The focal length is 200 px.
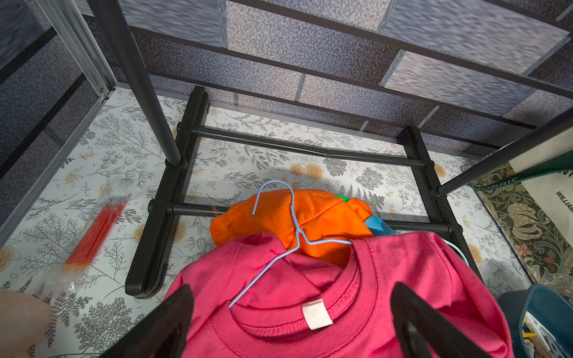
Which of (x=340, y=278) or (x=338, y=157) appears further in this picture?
(x=338, y=157)

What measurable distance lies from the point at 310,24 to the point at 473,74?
0.379 meters

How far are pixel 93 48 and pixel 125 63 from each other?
0.348 metres

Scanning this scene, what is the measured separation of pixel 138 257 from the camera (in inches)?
10.86

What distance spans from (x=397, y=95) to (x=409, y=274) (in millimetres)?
402

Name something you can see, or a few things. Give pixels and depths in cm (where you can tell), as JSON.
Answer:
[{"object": "pale blue wire hanger", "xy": [293, 216]}, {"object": "pink t-shirt", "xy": [340, 294], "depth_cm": 22.4}]

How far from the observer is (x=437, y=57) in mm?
420

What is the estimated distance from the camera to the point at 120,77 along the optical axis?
470 mm

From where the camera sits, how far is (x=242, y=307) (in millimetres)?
220

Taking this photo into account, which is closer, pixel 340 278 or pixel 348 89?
pixel 340 278

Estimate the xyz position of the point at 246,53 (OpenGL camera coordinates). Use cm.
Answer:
(-9.1, 24.3, -42.2)

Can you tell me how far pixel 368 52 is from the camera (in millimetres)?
415

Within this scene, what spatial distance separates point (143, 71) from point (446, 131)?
0.708 metres

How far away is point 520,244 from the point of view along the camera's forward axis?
0.464 meters

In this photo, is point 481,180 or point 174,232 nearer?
point 174,232

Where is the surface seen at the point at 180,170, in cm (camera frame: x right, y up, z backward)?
(-19.1, 1.2, -35.2)

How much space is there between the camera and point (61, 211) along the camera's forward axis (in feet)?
1.032

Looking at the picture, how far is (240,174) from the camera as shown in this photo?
0.410 m
